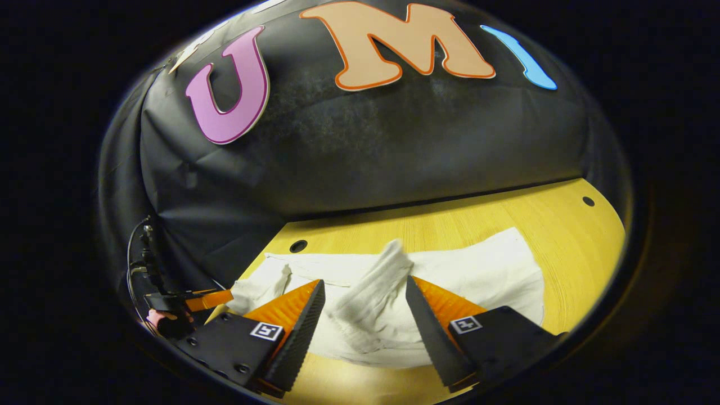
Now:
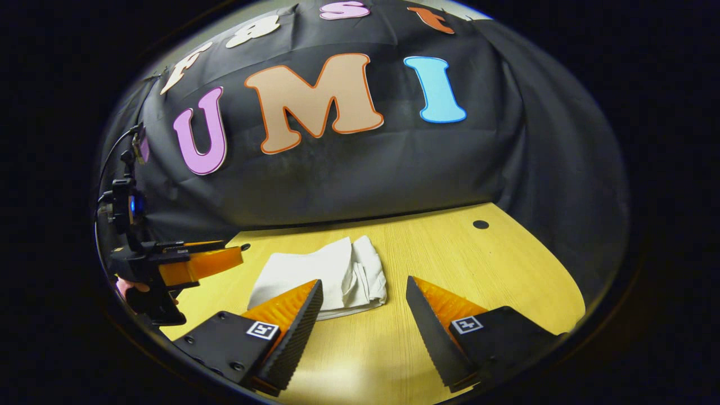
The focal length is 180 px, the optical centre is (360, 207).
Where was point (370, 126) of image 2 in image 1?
[485, 74]
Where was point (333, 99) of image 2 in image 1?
[434, 37]
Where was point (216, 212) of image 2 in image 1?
[253, 198]
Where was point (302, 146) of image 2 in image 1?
[403, 84]
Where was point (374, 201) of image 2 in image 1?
[492, 171]
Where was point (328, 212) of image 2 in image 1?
[432, 188]
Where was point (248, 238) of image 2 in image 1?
[301, 231]
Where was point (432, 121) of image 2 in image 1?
[537, 84]
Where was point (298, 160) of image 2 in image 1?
[395, 104]
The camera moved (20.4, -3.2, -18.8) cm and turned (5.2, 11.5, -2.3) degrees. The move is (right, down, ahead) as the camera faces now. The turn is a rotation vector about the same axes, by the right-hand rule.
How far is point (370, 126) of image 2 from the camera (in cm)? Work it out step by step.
In image 1: (485, 74)
Lens distortion: too large to triangulate
Depth by eye ≈ 47.4 cm
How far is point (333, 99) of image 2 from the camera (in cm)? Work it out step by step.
In image 1: (434, 37)
Lens distortion: too large to triangulate
Depth by eye ≈ 41.5 cm
